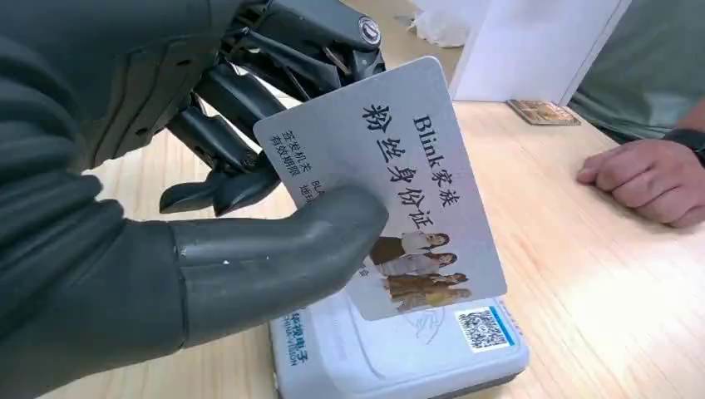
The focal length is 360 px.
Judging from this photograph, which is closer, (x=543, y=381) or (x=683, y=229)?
(x=543, y=381)

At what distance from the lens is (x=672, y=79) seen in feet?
1.86

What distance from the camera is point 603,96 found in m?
0.64

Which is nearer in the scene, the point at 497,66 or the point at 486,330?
the point at 486,330

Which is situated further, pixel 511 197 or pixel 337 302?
pixel 511 197

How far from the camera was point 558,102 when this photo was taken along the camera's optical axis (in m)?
0.52

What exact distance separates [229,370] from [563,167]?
0.38 m

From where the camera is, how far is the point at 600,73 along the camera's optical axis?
2.075ft

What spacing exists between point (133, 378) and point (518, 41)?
19.02 inches

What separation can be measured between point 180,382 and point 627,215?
1.289 ft

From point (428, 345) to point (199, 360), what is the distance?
11.0 centimetres

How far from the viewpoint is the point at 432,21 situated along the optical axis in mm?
660

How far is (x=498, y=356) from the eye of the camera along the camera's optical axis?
0.563ft

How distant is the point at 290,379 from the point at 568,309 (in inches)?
7.45

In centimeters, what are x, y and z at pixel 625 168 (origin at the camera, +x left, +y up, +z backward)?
(-26.1, 3.2, -34.0)

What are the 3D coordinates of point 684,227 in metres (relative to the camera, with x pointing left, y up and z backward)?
(-0.313, -0.024, -0.336)

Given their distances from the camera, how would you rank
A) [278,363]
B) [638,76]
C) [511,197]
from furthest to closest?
[638,76] → [511,197] → [278,363]

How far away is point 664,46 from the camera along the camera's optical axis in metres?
0.55

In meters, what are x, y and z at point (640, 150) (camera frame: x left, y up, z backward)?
(-0.281, 0.050, -0.348)

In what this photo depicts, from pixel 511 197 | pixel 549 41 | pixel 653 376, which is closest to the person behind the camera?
pixel 653 376

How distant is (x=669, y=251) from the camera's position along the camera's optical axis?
1.035 ft

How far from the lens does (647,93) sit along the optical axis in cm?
59.6

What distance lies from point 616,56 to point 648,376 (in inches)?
23.31
